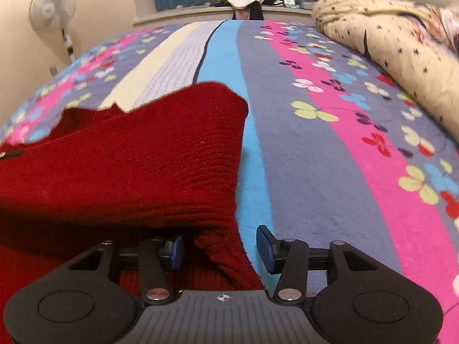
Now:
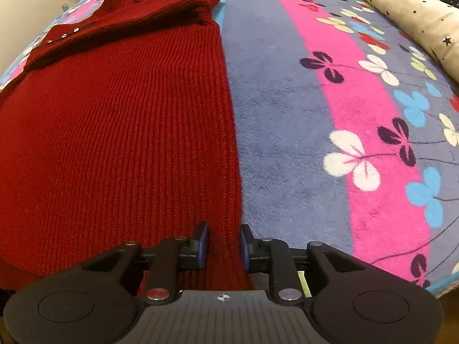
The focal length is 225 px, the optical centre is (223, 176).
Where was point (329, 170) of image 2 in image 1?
out of view
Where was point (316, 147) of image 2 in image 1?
out of view
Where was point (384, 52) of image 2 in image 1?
out of view
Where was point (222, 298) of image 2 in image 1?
on the gripper
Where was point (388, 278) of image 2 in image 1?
on the gripper
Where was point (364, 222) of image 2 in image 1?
out of view
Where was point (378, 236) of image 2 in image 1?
out of view
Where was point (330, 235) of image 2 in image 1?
out of view
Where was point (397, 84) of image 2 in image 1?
out of view
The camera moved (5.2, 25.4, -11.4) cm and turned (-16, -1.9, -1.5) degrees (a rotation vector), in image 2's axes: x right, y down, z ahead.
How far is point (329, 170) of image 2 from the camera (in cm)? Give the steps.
Match in image 1: out of view, so can't triangulate
Depth by eye ≈ 17.7 cm
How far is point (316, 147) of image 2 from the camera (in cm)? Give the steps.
Match in image 1: out of view, so can't triangulate
Depth by eye ≈ 18.6 cm
